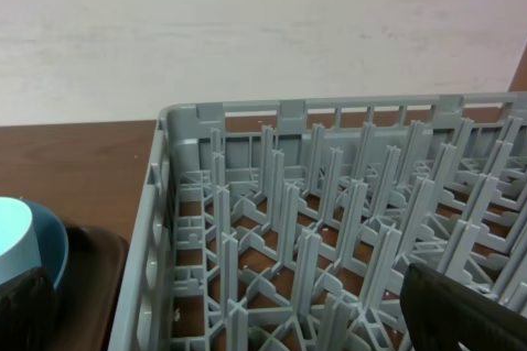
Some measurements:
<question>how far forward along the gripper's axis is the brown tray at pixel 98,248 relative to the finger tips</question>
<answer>About 20.8 centimeters, forward only.</answer>
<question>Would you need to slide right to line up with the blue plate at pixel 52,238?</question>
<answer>No</answer>
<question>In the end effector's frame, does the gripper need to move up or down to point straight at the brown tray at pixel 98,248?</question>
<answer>It's down.</answer>
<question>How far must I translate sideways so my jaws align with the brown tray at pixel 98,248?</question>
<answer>Estimate: 11.8 centimeters left.</answer>
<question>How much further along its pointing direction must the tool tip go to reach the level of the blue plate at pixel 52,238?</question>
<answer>17.5 centimeters or so.</answer>
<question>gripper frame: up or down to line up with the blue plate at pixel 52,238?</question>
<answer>Move down.</answer>
